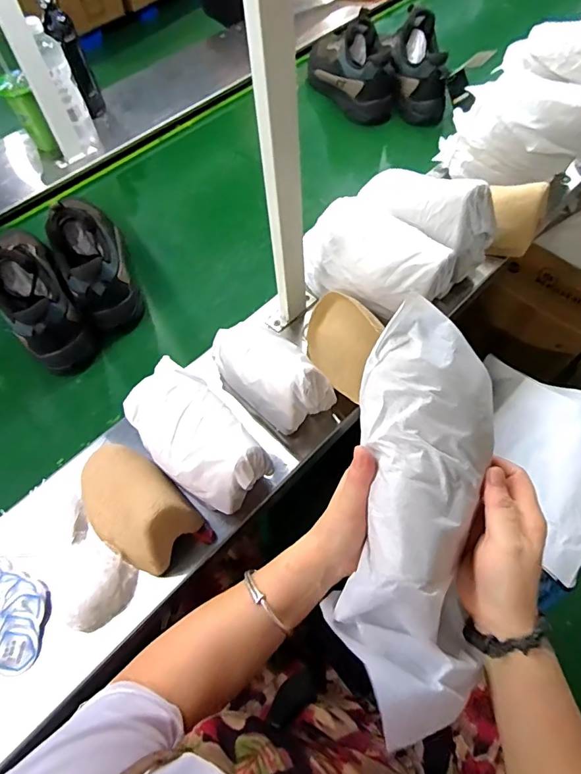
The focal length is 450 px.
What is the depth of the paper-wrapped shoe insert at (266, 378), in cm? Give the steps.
Edge pixels: (219, 330), (318, 413)
True size ≈ 17.4 cm
Size in the image = √((318 − 219)² + (413 − 330)²) = 129 px
Depth = focal length × true size ÷ size in the image = 450 × 17.4 ÷ 129 = 60.7 cm
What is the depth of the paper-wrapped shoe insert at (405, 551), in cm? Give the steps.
Edge pixels: (417, 294), (391, 752)
True size ≈ 35.6 cm
Size in the image = √((417 − 391)² + (752 − 294)²) = 459 px
Depth = focal length × true size ÷ size in the image = 450 × 35.6 ÷ 459 = 34.9 cm
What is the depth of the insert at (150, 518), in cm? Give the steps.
Edge pixels: (99, 448), (196, 536)
True size ≈ 15.6 cm
Size in the image = √((196 − 99)² + (536 − 448)²) = 131 px
Depth = focal length × true size ÷ size in the image = 450 × 15.6 ÷ 131 = 53.6 cm
